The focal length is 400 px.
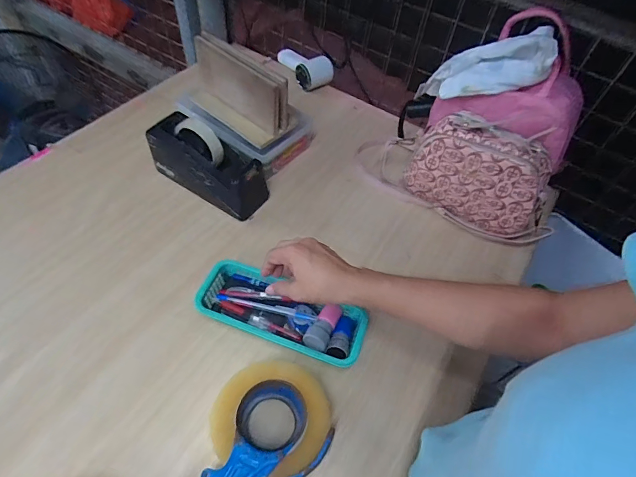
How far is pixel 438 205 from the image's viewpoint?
731mm

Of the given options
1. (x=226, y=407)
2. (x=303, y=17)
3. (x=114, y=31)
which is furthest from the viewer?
(x=114, y=31)

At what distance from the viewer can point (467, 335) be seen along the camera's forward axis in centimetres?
40.7

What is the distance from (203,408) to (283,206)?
0.356 m

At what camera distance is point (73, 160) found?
0.757 metres

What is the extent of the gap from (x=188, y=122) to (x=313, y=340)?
1.354 feet

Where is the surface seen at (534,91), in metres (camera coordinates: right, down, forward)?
(0.354, -0.240, 0.650)

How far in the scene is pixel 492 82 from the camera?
66.5 centimetres

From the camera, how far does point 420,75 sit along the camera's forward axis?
0.854m

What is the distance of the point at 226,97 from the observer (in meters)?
0.747

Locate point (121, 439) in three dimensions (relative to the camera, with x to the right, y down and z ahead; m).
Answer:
(-0.237, 0.241, 0.478)

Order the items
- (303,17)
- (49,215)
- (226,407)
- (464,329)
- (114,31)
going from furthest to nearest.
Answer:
(114,31) > (303,17) > (49,215) > (226,407) > (464,329)

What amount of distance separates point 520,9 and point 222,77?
0.519m

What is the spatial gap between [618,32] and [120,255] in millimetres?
853

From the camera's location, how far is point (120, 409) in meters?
0.500

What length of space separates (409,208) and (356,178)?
11.7cm

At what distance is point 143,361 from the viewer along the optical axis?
53.7 cm

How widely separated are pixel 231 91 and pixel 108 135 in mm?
284

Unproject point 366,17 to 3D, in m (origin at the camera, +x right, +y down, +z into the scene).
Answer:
(0.103, -0.466, 0.840)

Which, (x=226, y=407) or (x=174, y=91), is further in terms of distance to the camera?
(x=174, y=91)

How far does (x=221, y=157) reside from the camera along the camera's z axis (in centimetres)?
66.4

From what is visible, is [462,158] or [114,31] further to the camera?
[114,31]

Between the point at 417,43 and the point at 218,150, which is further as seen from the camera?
the point at 417,43
